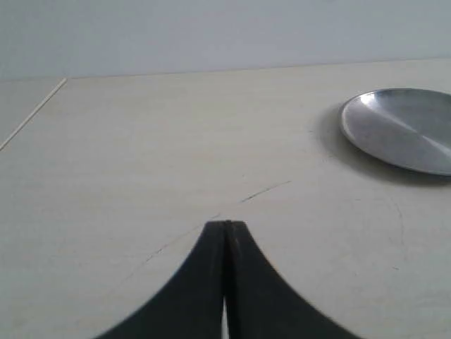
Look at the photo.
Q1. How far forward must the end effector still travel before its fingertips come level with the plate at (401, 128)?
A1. 0.345 metres or so.

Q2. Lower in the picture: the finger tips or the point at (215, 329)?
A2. The point at (215, 329) is lower in the picture.

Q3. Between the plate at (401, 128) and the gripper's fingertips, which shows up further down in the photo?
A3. The gripper's fingertips are further down in the photo.

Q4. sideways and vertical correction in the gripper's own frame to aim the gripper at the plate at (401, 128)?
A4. Move 0.233 metres to the right and 0.059 metres down.

